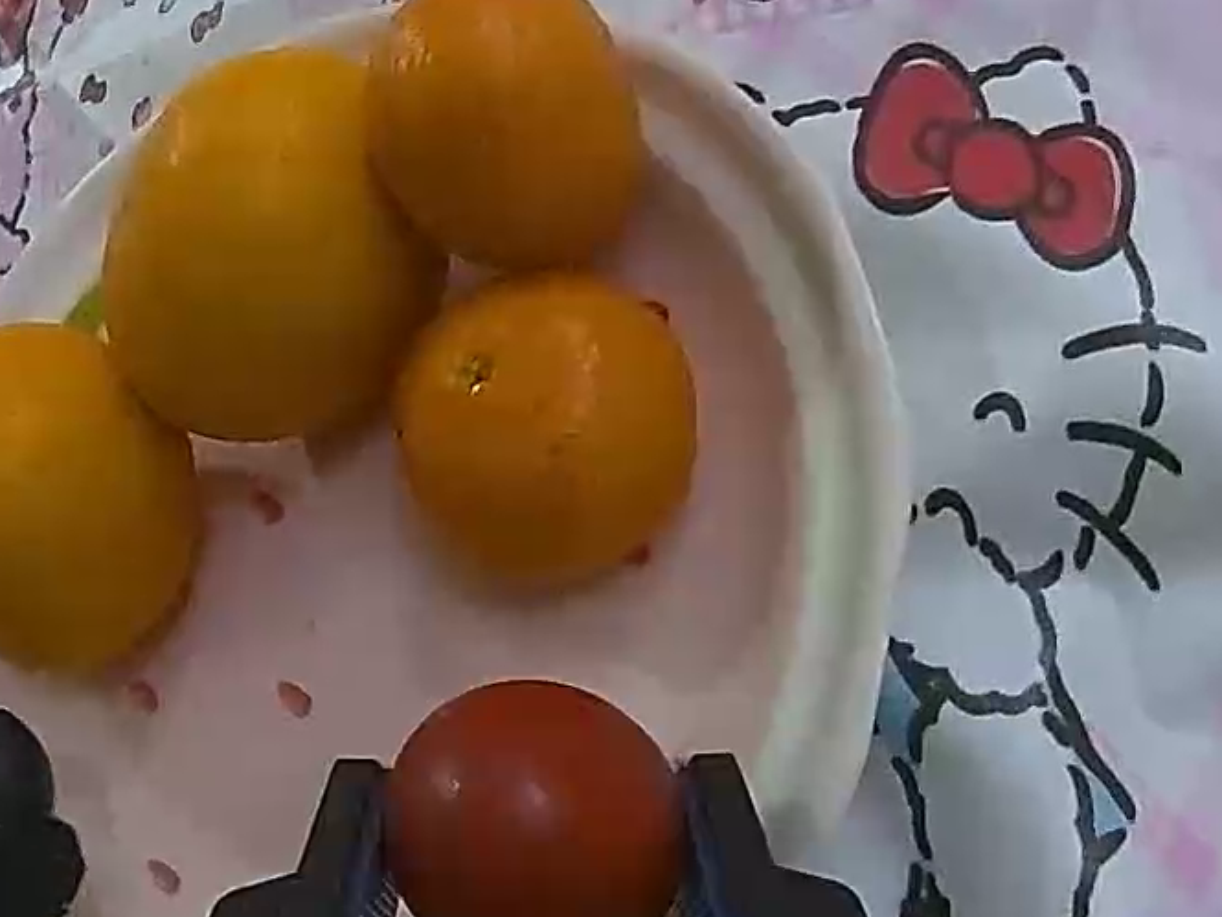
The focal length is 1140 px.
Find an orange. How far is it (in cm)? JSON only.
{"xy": [502, 92], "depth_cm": 14.2}
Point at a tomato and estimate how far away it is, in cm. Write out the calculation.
Position in the image: (533, 813)
Edge pixels: (386, 829), (682, 829)
Size in pixels = 682 - 386 = 296 px
True size ≈ 2.9 cm
Depth = focal length * true size / size in pixels = 1140 * 2.9 / 296 = 11.2 cm
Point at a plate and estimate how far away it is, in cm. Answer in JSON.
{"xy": [328, 631], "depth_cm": 19.0}
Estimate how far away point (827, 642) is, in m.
0.128
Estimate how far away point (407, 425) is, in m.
0.157
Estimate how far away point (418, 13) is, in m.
0.147
